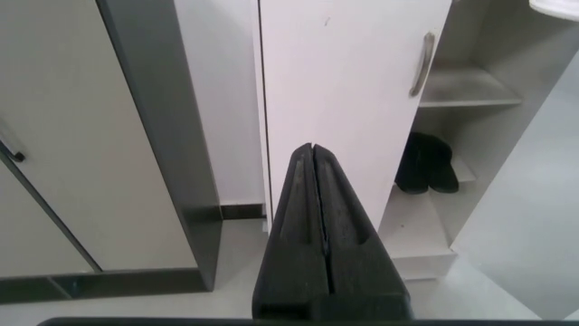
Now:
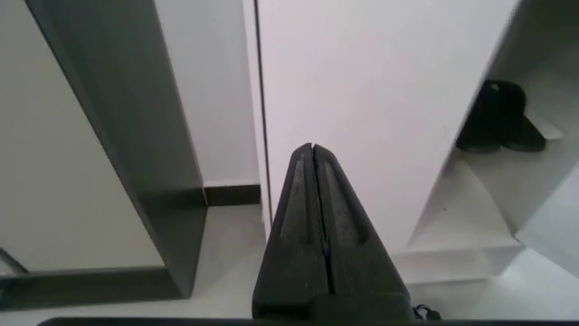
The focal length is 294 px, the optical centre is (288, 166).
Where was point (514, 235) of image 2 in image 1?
[449, 247]
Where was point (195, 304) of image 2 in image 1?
[217, 296]
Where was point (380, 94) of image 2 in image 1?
[341, 163]
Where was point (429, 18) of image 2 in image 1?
[366, 125]
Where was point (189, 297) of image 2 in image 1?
[212, 290]
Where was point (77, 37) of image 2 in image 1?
[159, 132]
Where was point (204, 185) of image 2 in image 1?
[220, 203]
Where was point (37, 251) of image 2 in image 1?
[111, 256]
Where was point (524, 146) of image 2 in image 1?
[444, 188]
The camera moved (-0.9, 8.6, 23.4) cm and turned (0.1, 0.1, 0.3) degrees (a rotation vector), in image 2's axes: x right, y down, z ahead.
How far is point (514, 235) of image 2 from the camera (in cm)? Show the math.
Match in image 1: (449, 247)
Lens distortion: small
Without the rotation = (449, 247) rotated by (-0.1, -0.1, -0.3) degrees = (449, 247)
Parallax in x = 449 - 514 = -65 px
Pixels from centre = 449 - 288 = 161 px
Depth = (focal length * move right - pixels from centre * move ahead) / parallax = (294 * (-0.9) - 161 * 23.4) / (-65) = (-264.6 - 3767.4) / (-65) = -4032 / (-65) = 62.0 cm
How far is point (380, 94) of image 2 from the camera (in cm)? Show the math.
Match in image 1: (341, 163)
Lens distortion: small
Without the rotation = (341, 163) rotated by (-0.1, -0.1, -0.3) degrees = (340, 163)
Parallax in y = 163 - 94 = 69 px
Pixels from centre = 163 - 166 = -3 px
Depth = (focal length * move down - pixels from centre * move ahead) / parallax = (294 * 8.6 - (-3) * 23.4) / 69 = (2528.4 - (-70.2)) / 69 = 2598.6 / 69 = 37.7 cm
